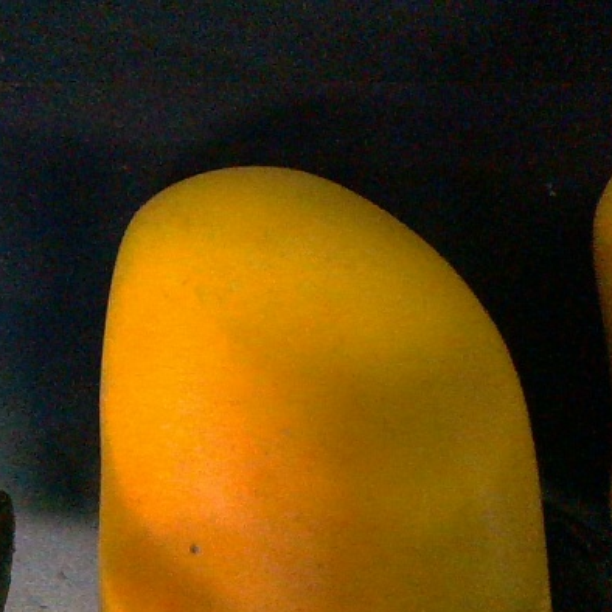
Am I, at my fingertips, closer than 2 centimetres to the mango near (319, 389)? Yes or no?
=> No
